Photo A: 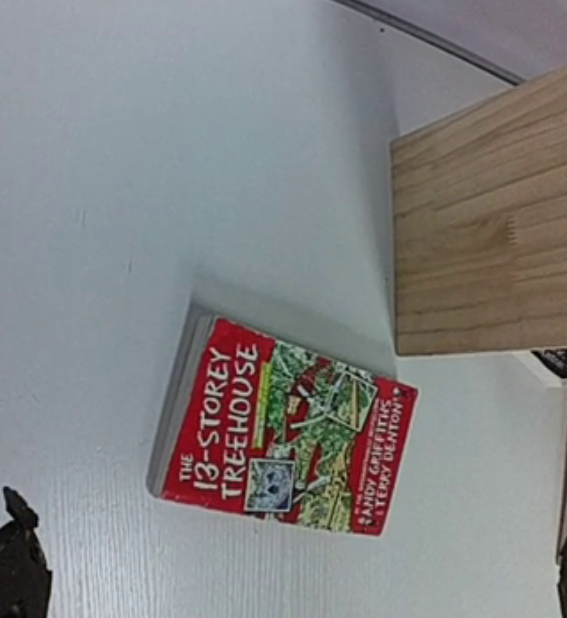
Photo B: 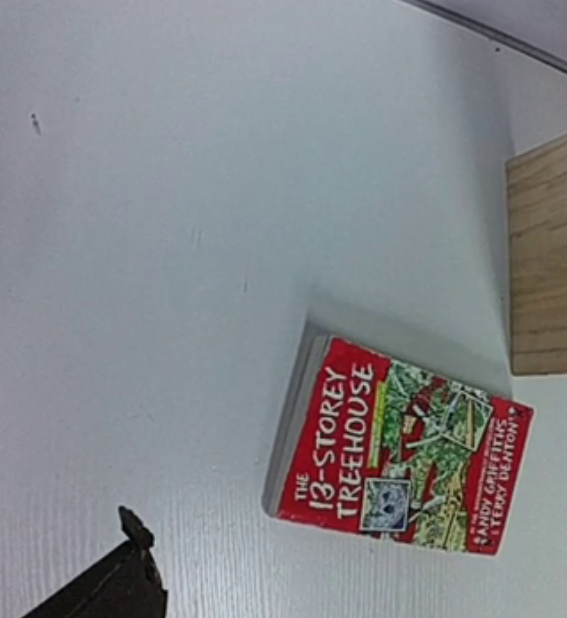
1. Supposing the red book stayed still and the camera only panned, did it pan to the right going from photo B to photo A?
Yes
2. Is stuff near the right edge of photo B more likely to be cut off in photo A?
No
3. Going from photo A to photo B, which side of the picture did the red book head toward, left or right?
Right
